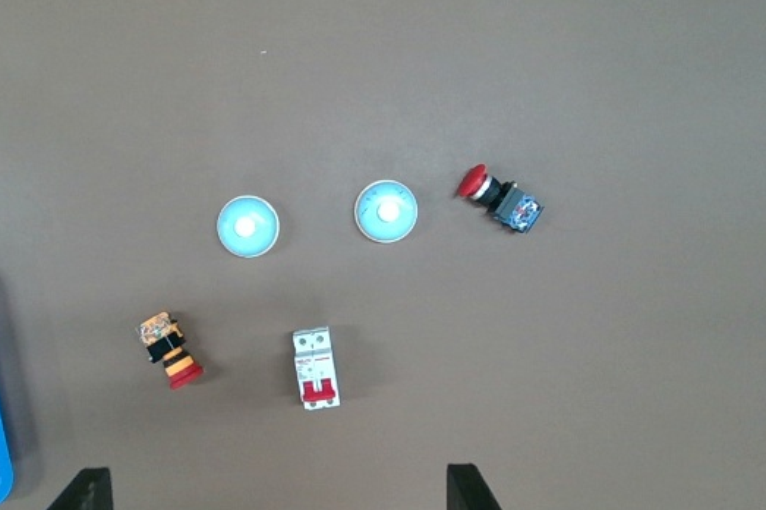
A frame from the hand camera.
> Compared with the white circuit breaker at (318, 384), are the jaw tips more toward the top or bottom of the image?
bottom
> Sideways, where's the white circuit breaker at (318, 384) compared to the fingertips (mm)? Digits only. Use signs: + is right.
16
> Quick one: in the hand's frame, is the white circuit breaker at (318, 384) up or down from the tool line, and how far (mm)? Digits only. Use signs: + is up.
-96
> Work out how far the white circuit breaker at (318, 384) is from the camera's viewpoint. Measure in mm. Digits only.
547
